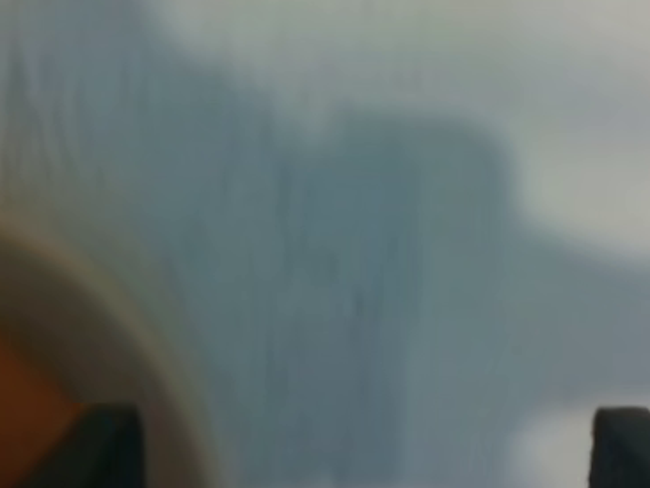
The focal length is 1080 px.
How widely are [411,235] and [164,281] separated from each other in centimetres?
3.9

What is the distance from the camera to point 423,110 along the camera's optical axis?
0.15 metres

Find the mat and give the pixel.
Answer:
[36, 284]

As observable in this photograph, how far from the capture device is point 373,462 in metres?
0.17

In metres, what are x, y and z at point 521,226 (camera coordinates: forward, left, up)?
(0.152, -0.028, 0.003)

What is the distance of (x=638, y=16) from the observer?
143 millimetres

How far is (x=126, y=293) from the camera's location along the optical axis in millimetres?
168

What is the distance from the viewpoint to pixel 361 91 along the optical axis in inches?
5.92

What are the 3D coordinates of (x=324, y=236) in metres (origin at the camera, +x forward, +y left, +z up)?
(0.158, 0.000, 0.001)

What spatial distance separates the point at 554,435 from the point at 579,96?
0.05m

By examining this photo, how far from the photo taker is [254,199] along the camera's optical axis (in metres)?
0.16

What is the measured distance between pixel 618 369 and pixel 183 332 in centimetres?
6.5

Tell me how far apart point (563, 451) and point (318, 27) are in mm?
71

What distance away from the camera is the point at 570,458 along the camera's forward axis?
6.36 inches

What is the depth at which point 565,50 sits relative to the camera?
0.14m
